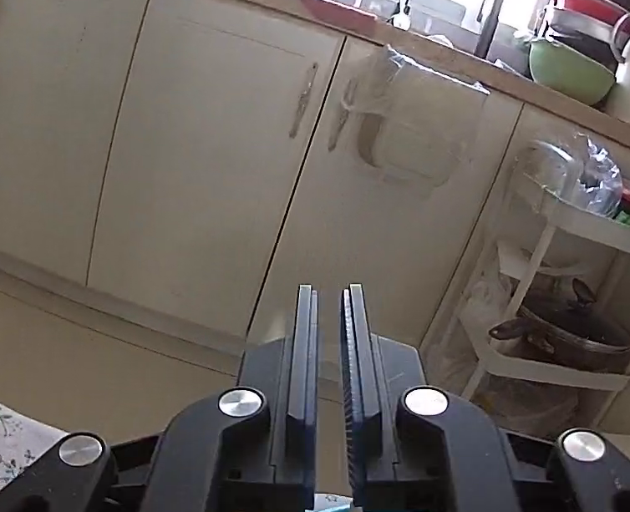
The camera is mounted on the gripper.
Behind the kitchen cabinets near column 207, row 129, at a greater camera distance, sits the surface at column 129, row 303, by 162 mm.
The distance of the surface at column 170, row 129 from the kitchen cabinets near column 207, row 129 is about 72 mm.
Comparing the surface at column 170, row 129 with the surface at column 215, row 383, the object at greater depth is the surface at column 215, row 383.
